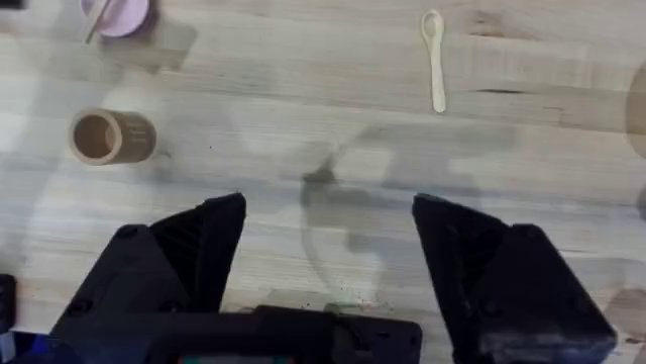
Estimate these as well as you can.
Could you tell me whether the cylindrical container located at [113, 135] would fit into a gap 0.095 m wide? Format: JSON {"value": true}
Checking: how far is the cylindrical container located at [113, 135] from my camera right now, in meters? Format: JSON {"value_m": 0.414}
